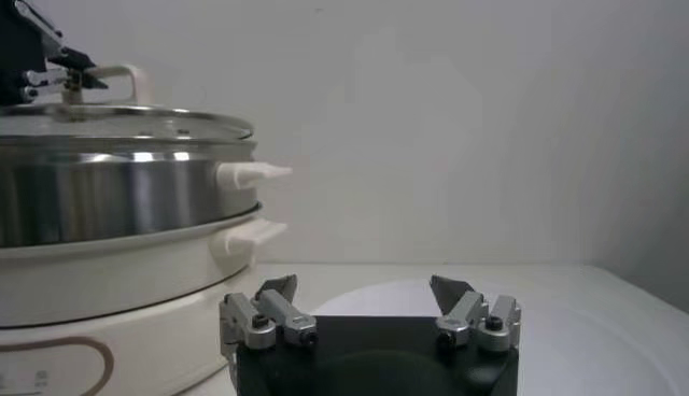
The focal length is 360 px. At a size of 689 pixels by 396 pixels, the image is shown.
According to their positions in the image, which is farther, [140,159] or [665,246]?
[665,246]

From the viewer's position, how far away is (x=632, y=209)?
626 millimetres

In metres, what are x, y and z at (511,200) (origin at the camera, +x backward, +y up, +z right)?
(-0.646, 0.003, 0.297)

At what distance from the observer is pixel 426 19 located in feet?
2.029

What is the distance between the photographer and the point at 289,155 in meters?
0.678

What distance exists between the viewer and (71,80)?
33.0 centimetres

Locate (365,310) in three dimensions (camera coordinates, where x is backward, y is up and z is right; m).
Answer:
(-0.419, -0.127, 0.020)

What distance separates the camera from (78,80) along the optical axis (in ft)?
1.107

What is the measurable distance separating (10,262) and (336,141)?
498 millimetres

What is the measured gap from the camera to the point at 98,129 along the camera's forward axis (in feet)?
0.851

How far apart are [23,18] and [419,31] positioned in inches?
20.99

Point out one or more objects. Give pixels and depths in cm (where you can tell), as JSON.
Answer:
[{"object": "white plate", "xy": [603, 345], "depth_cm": 33.9}, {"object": "glass cover", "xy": [118, 117]}]

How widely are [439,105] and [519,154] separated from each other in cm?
16.6

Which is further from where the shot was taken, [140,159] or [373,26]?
[373,26]

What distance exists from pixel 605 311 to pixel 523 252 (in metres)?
0.203

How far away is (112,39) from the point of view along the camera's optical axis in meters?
0.681

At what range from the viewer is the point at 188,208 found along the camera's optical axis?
0.951 feet
